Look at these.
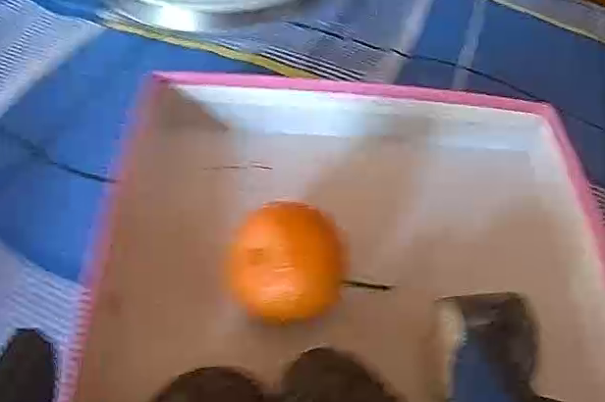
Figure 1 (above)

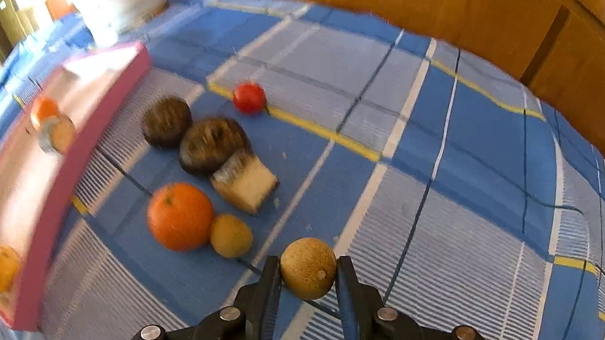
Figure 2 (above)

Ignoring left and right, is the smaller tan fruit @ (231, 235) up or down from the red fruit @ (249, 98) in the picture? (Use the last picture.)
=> down
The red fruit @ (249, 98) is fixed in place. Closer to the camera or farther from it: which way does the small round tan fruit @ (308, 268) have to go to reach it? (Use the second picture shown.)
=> farther
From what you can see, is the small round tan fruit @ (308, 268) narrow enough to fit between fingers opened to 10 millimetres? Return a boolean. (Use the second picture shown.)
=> false
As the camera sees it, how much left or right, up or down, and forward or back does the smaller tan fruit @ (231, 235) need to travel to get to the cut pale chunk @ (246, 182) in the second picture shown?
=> 8 millimetres to the right / 29 millimetres up / 5 millimetres forward
